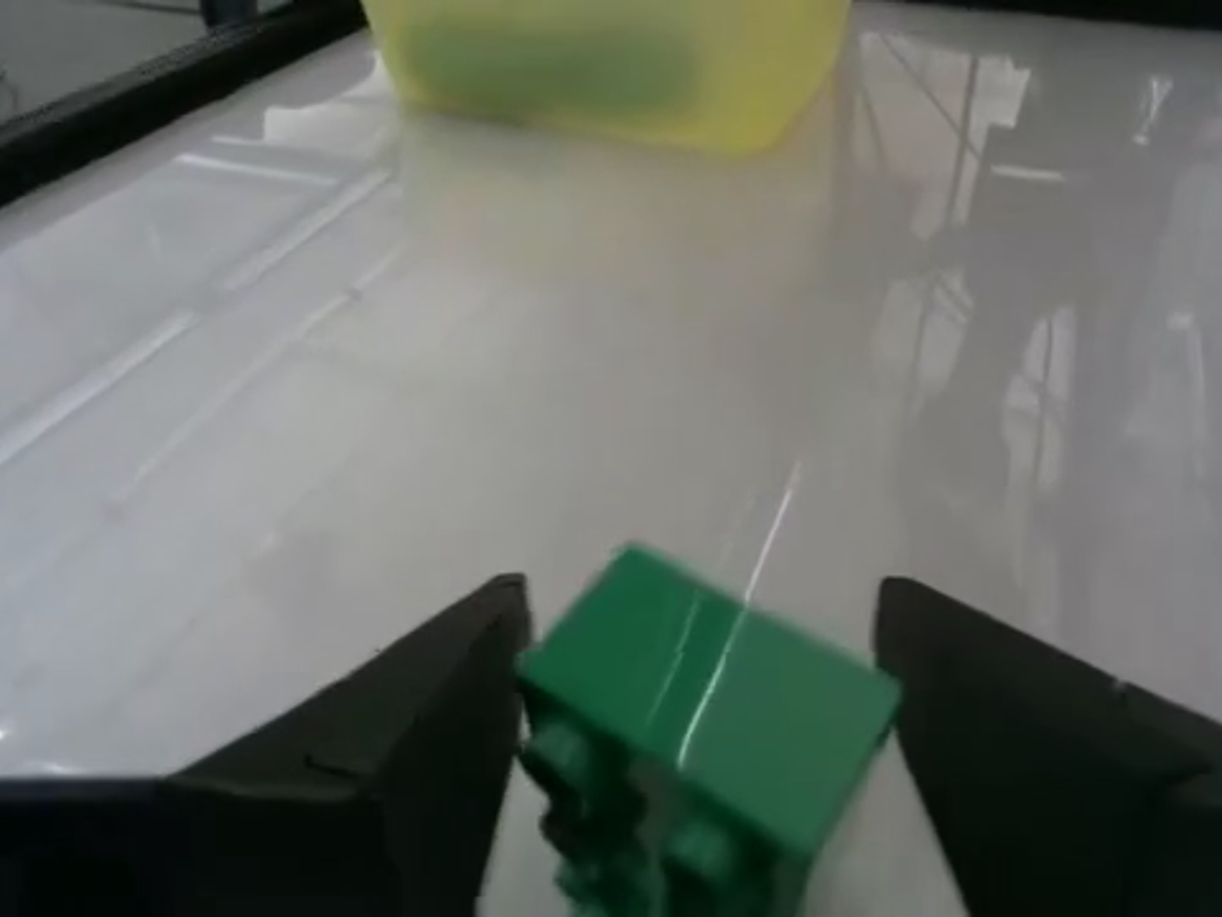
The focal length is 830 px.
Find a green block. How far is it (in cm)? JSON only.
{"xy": [706, 717], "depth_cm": 7.2}
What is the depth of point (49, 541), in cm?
17.6
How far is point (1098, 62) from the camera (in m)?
0.361
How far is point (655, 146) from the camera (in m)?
0.312
